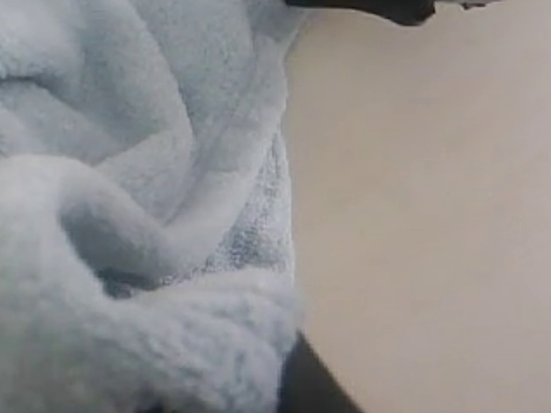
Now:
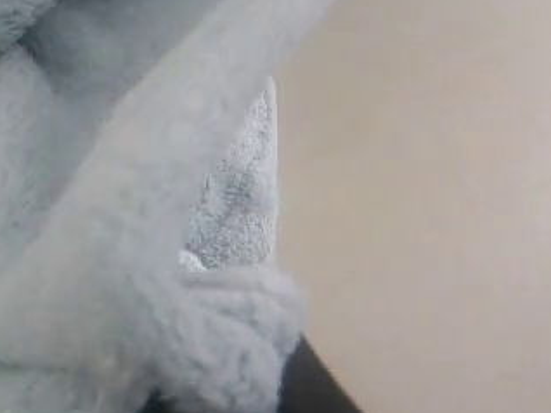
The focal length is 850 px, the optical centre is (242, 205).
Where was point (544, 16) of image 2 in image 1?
[547, 64]
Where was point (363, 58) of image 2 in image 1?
[370, 111]
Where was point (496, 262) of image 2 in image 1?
[506, 308]
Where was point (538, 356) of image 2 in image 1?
[550, 401]
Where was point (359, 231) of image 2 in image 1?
[371, 281]
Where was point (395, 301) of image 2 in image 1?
[408, 349]
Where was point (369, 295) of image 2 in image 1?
[382, 344]
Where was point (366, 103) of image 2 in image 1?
[375, 155]
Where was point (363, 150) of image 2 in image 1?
[372, 201]
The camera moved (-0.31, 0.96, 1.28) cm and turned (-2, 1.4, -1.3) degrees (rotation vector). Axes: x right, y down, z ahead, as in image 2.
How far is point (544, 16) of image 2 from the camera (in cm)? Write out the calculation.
Same point in image 1: (547, 64)
Lens distortion: small
Without the rotation = (547, 64) rotated by (2, -1.4, 1.3) degrees = (529, 41)
Disparity in y = 41 − 16 = 25 px
Pixels from centre = 41 − 205 = -164 px
Depth = (focal length × move down − pixels from centre × move ahead) / disparity = (850 × 0.96 − (-164) × 1.28) / 25 = (816 − (-209.92)) / 25 = 1025.92 / 25 = 41.0 cm
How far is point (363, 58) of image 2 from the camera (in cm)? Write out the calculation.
Same point in image 1: (370, 111)
Lens distortion: small
Without the rotation = (370, 111) rotated by (2, -1.4, 1.3) degrees = (352, 84)
Disparity in y = 84 − 58 = 26 px
Pixels from centre = 84 − 205 = -121 px
Depth = (focal length × move down − pixels from centre × move ahead) / disparity = (850 × 0.96 − (-121) × 1.28) / 26 = (816 − (-154.88)) / 26 = 970.88 / 26 = 37.3 cm
